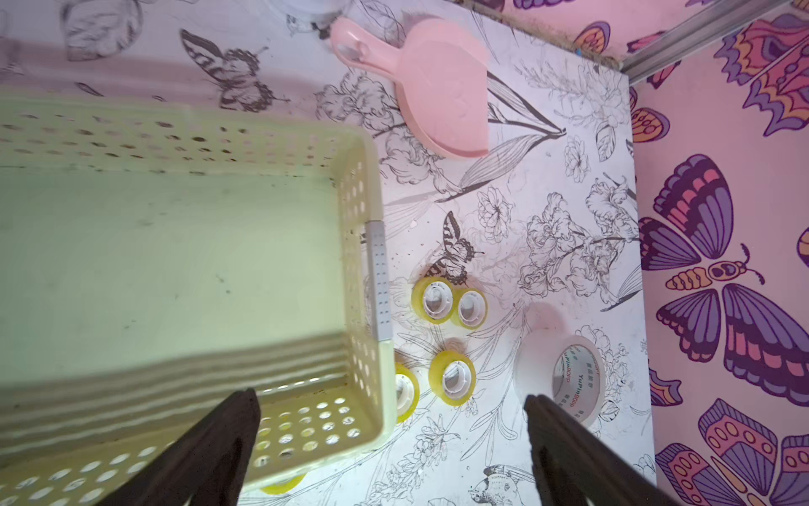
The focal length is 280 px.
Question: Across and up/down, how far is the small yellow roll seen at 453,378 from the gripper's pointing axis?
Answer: right by 6.7 centimetres, down by 17.1 centimetres

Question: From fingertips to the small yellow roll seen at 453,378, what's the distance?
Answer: approximately 24.0 centimetres

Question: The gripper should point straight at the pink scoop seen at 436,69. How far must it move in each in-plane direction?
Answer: right by 5.2 centimetres, up by 11.3 centimetres

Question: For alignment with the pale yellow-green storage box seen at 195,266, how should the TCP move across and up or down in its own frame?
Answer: left by 15.9 centimetres, down by 2.8 centimetres

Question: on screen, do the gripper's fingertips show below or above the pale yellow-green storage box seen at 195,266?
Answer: below

